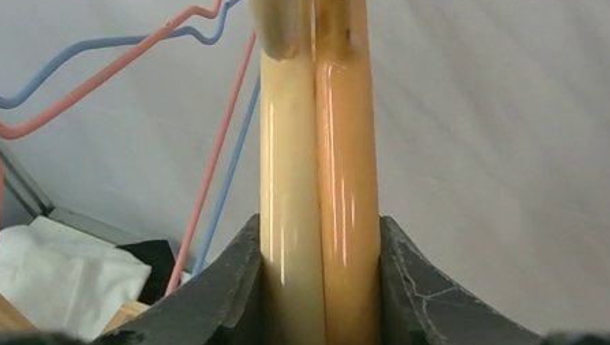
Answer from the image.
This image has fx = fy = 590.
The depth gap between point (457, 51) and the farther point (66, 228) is 51.5 cm.
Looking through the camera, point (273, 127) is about 12.2 cm away.
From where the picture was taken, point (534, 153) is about 36.7 cm away.
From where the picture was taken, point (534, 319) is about 49.6 cm away.
